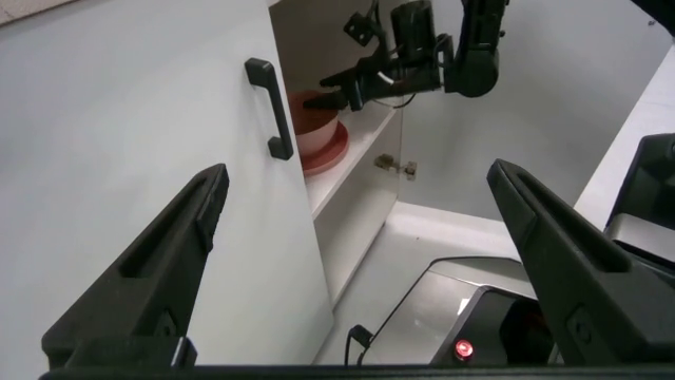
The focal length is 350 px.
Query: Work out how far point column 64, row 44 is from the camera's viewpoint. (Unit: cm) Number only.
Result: 16.1
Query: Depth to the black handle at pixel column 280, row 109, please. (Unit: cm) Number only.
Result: 30.4
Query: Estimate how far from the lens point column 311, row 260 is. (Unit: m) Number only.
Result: 0.501
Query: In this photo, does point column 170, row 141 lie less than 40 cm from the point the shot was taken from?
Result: yes
